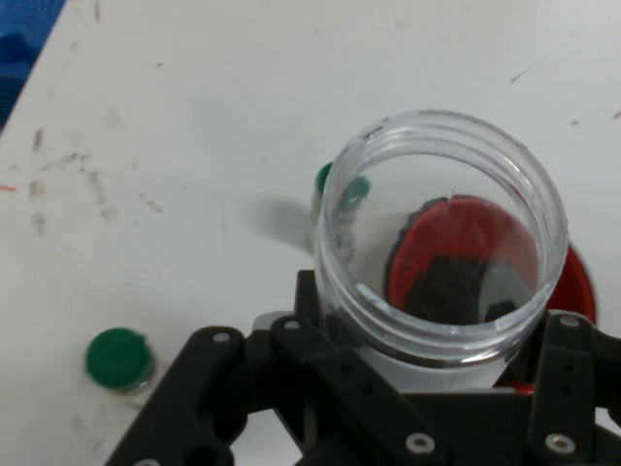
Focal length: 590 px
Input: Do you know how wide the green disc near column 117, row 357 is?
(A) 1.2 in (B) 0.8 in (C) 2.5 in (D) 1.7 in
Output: (D) 1.7 in
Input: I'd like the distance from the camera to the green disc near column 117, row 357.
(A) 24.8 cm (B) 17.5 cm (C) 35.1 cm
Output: (C) 35.1 cm
